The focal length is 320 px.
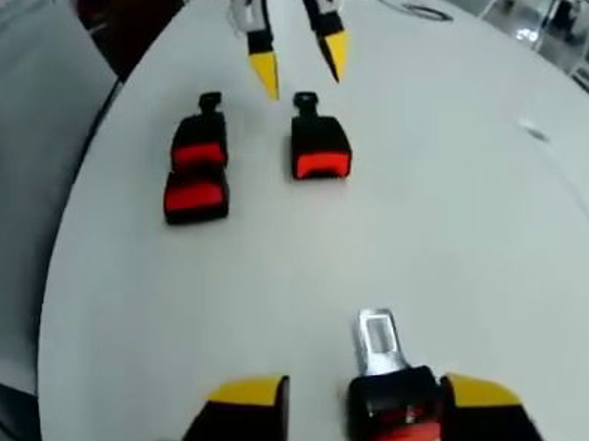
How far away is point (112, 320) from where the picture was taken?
0.643 feet

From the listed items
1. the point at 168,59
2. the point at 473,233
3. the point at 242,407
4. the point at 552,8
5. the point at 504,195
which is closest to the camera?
the point at 242,407

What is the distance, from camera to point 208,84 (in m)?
0.40

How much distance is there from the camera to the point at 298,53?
0.48 m

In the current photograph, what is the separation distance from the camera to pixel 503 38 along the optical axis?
825 mm

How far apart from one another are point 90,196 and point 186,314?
0.17 meters

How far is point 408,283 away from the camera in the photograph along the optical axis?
0.713ft

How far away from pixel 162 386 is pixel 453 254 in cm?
23.9

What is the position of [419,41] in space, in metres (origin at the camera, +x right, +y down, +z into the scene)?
(0.262, -0.414, 0.593)

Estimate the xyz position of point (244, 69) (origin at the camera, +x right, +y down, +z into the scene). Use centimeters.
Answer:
(-8.2, -22.5, 43.3)

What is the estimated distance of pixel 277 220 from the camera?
0.25m

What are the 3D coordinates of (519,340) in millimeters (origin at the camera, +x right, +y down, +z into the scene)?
(168, 91, 182)

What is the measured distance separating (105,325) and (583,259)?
44.8cm

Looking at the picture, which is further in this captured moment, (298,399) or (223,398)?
(298,399)

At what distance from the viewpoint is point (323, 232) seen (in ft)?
0.81

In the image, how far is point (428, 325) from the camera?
7.73 inches

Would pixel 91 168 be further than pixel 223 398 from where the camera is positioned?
Yes

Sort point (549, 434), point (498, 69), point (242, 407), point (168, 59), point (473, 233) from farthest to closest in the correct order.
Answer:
point (498, 69) > point (168, 59) > point (473, 233) > point (549, 434) > point (242, 407)

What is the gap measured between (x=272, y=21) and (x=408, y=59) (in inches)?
12.67

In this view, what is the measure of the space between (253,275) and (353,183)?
126 mm

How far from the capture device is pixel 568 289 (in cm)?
20.7

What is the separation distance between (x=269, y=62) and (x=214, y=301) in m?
0.20

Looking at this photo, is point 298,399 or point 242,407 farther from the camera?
point 298,399
